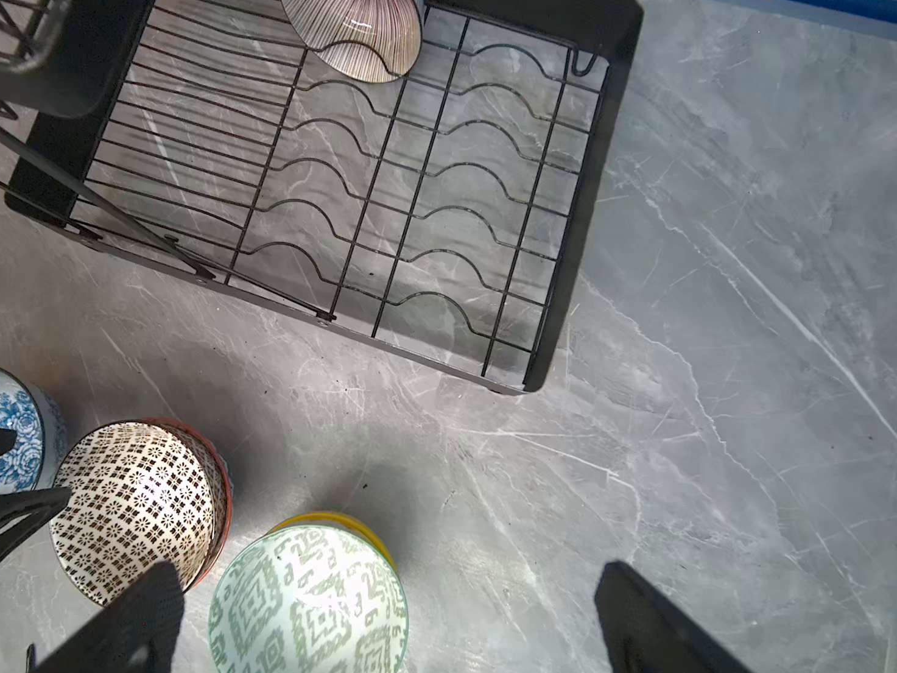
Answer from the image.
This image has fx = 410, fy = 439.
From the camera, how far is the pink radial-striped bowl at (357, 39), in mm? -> 353 mm.
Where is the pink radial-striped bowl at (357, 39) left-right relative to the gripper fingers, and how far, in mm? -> 28 mm to the left.
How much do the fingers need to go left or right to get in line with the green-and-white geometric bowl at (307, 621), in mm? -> 59 mm to the left.
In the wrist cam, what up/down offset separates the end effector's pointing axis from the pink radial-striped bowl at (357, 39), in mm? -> 151 mm up.
